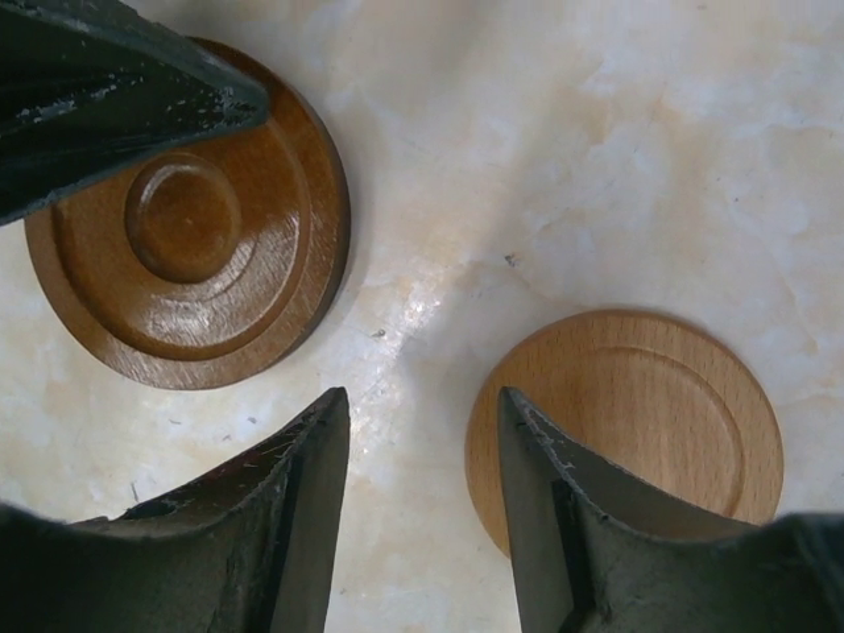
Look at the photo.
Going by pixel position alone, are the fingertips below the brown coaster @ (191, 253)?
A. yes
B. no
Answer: A
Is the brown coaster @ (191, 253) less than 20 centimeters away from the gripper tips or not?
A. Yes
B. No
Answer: A
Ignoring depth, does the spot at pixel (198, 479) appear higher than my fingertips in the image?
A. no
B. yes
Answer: A
